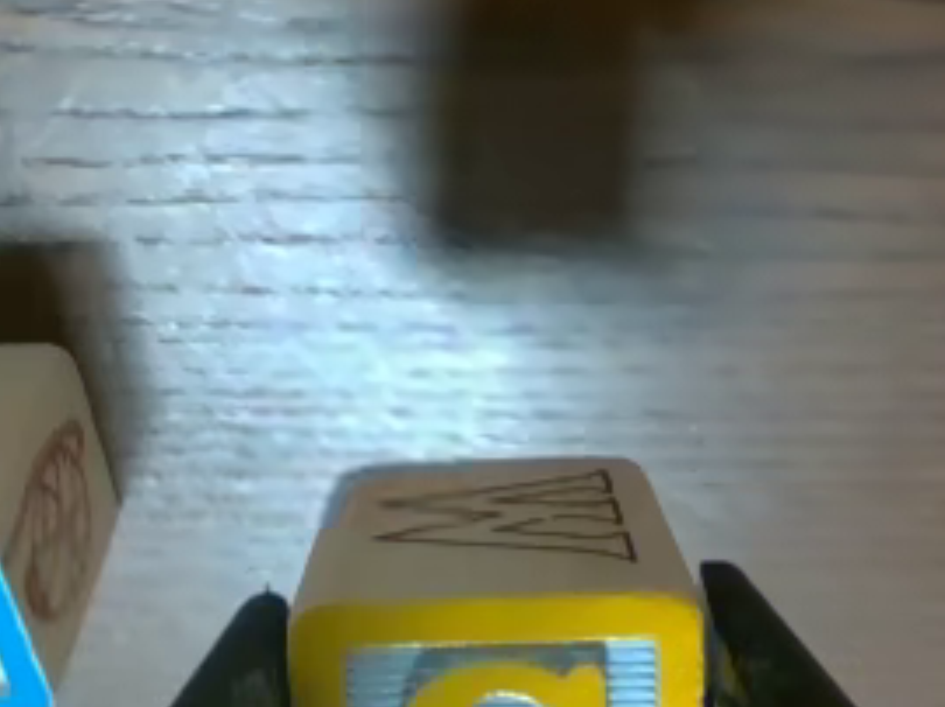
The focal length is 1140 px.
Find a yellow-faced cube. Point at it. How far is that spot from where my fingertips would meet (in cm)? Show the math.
Where the fingertips would meet: at (458, 674), depth ≈ 9.5 cm
Yellow-faced cube: at (498, 631), depth ≈ 8.0 cm
Ahead = object depth - fingertip depth = 8.0 - 9.5 = -1.5 cm
Right of the fingertips ≈ 0.3 cm
Down from the fingertips ≈ -0.8 cm
Total distance = sqrt(ahead^2 + right^2 + down^2) = sqrt((-1.5)^2 + 0.3^2 + (-0.8)^2) = 1.7 cm
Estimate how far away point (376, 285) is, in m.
0.132
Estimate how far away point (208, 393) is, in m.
0.141
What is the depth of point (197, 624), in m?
0.165
